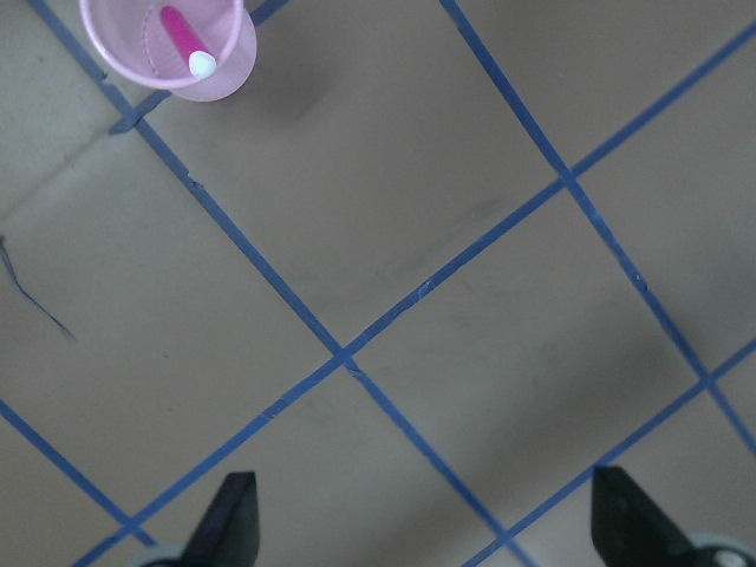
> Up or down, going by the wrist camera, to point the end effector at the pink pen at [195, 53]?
Up
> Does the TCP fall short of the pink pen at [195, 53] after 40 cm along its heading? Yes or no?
No
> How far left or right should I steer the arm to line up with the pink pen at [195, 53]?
Left 11.4 cm
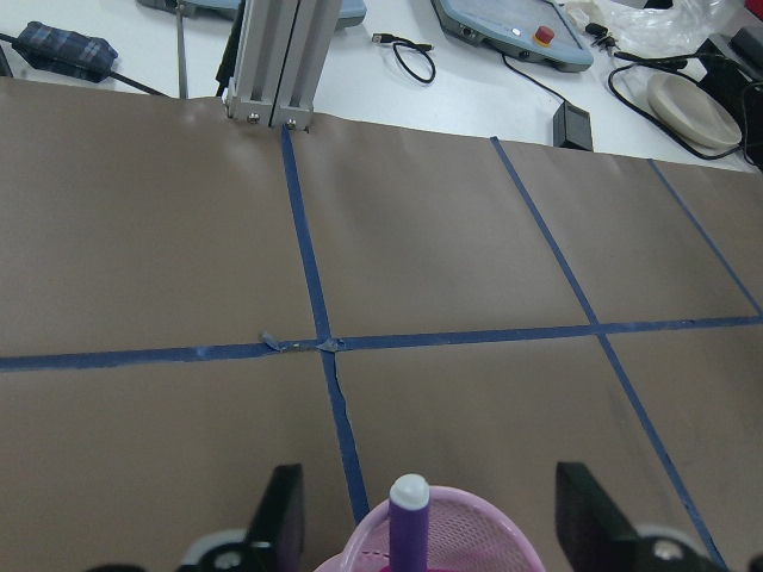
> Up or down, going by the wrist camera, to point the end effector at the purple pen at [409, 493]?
Down
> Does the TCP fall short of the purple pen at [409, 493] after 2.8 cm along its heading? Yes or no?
Yes
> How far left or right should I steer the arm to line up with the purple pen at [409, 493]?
Left 0.4 cm
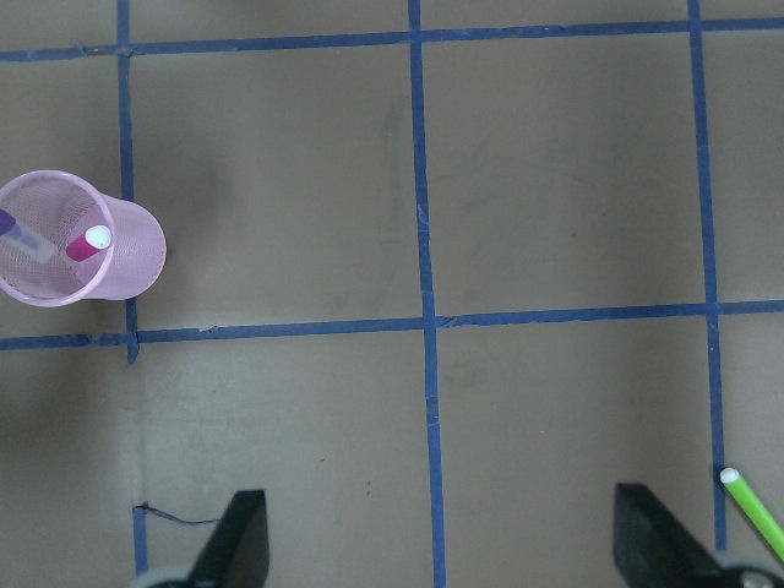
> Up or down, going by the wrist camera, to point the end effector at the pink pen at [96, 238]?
Up
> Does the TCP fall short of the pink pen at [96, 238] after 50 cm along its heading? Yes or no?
No
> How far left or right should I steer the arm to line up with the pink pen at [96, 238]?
Left 20.0 cm
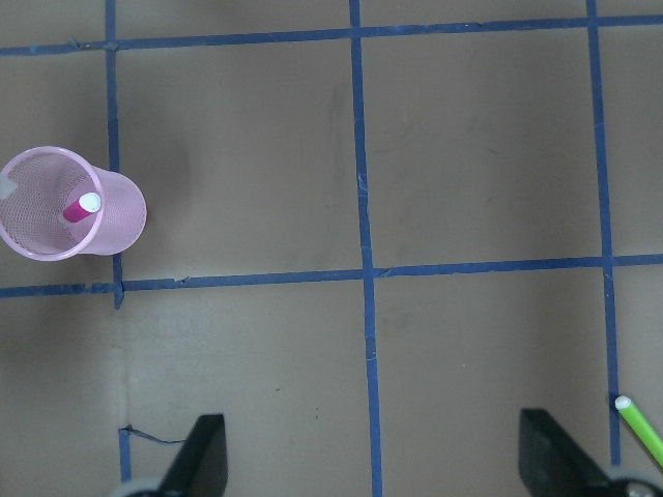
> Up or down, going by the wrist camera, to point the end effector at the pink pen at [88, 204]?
Up
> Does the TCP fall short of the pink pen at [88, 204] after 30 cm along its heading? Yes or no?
No
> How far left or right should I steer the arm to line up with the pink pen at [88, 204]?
Left 19.7 cm
